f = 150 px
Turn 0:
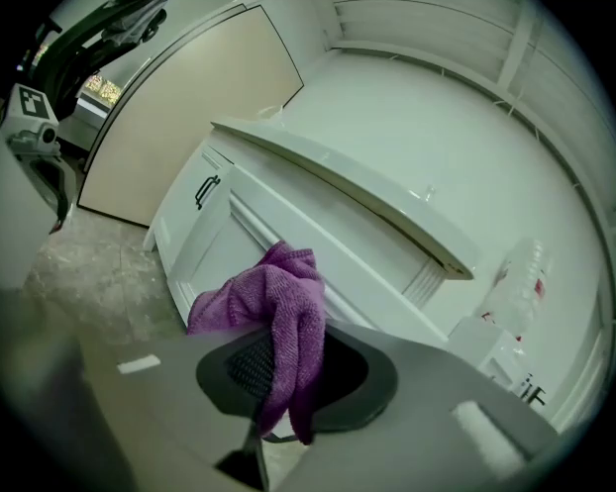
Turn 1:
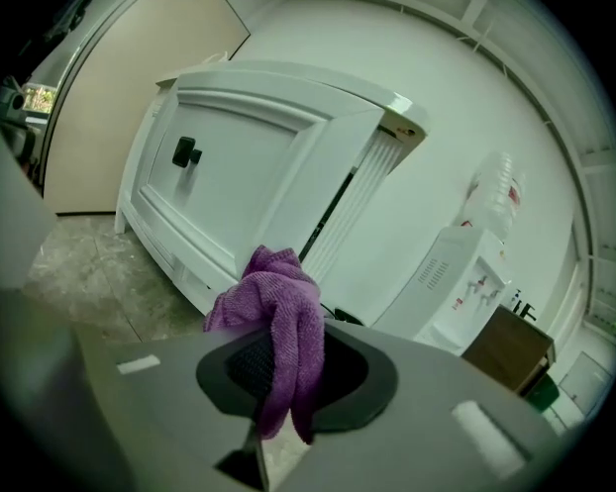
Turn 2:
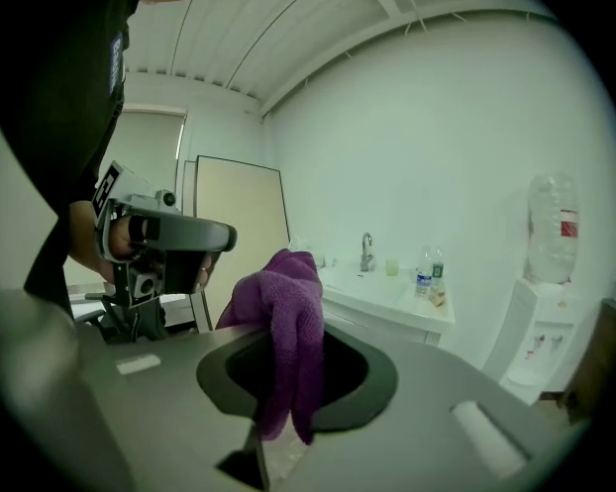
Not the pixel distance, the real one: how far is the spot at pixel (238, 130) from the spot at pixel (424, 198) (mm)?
2176
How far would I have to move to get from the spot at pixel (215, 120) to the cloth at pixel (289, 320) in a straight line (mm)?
2345
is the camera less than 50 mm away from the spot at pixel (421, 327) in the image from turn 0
No
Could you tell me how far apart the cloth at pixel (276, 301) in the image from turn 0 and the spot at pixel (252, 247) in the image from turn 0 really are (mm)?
78
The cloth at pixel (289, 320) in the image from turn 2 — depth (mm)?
78
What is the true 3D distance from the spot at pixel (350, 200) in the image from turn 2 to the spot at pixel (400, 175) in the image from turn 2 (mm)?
400
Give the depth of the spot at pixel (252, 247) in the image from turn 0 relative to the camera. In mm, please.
147
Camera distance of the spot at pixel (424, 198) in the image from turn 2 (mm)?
742
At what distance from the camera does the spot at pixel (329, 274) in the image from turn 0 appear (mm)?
116
